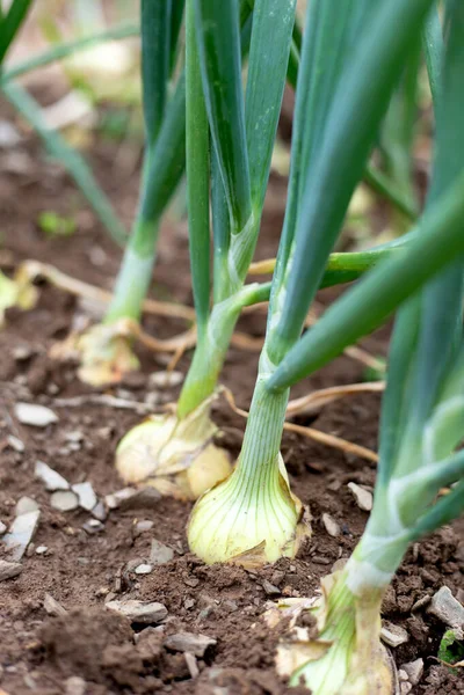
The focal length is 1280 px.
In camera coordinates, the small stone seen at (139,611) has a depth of 0.668 metres.
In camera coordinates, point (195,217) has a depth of 0.716 metres.
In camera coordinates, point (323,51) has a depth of 0.594 metres.
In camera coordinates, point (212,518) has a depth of 0.691 metres.
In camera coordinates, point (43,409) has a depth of 0.857 metres.
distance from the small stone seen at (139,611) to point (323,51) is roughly 0.299 metres
